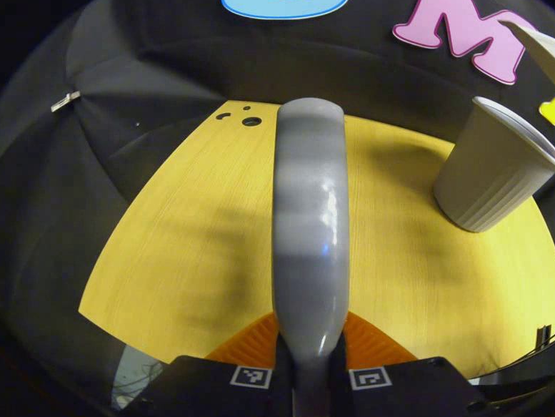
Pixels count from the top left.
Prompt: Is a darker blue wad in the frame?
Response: nope

Prompt: Depth-wise, which is further back, the surface at (400,172) or the pale ribbed garbage bin? Reply in plain English.
Response: Of the pair the surface at (400,172) and the pale ribbed garbage bin, the one farther out is the surface at (400,172).

